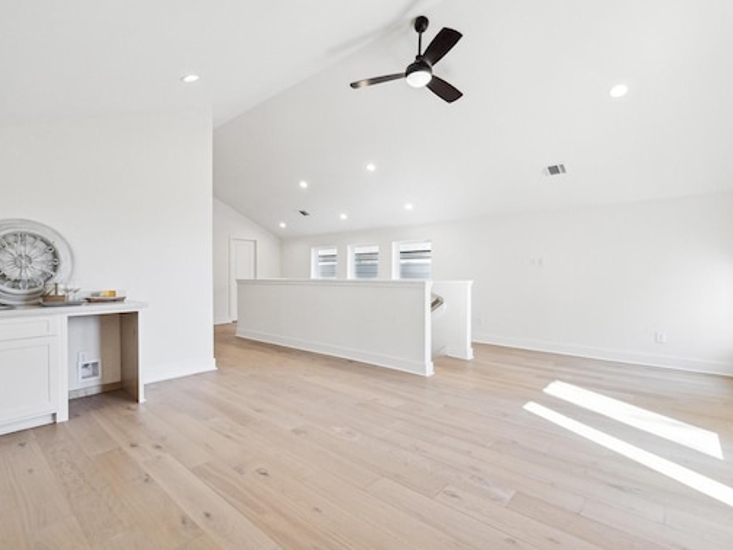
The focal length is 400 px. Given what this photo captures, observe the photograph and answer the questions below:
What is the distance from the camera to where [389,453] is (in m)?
2.45

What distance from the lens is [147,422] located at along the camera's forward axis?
110 inches

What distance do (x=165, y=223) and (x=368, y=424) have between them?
2.82 meters

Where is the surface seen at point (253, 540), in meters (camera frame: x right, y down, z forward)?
(-0.47, 1.09, 1.60)

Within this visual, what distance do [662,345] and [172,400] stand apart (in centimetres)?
547

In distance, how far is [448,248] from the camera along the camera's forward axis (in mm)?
7009

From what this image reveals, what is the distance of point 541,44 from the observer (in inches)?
140

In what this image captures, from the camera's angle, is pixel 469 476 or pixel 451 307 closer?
pixel 469 476

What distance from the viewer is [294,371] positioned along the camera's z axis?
14.2ft

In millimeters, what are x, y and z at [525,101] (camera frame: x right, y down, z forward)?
(1599, -1772, 4205)

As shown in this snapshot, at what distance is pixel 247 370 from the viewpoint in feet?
14.3

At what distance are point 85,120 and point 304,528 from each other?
12.3ft

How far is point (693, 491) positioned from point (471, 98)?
3.69m

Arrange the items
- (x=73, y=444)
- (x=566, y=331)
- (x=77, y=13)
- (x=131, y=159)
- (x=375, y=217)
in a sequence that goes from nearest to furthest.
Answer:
(x=77, y=13)
(x=73, y=444)
(x=131, y=159)
(x=566, y=331)
(x=375, y=217)

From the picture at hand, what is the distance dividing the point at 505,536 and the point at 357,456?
923 millimetres

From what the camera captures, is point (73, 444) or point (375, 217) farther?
point (375, 217)

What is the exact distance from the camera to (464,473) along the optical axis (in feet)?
7.36

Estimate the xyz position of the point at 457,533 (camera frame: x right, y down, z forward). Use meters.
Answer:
(0.37, 1.09, 1.72)

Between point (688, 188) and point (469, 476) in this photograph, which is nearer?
point (469, 476)

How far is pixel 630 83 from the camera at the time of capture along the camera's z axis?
12.3 ft

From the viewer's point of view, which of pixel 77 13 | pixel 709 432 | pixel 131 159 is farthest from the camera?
pixel 131 159

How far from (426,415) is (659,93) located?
350 cm

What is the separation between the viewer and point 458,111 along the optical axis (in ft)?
14.9
